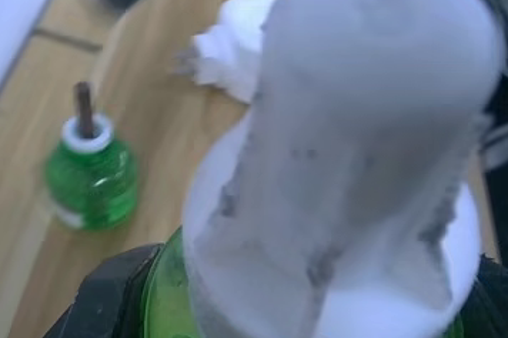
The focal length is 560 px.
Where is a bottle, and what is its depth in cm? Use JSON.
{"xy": [92, 169], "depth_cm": 24.7}
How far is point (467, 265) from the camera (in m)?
0.06
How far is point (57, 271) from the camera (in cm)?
26.5
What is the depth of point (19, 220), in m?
0.28
